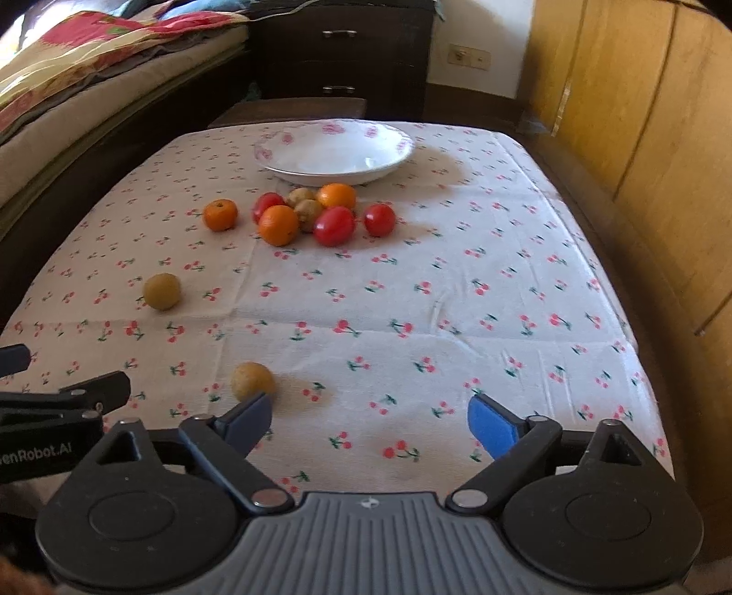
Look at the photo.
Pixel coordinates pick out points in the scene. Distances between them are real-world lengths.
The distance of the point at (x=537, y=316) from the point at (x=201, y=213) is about 12.9 inches.
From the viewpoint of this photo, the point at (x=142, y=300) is 9.2 inches away.
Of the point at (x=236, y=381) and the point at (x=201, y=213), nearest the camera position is the point at (x=236, y=381).
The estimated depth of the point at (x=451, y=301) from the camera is 9.7 inches.
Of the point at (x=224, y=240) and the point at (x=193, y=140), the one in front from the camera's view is the point at (x=224, y=240).
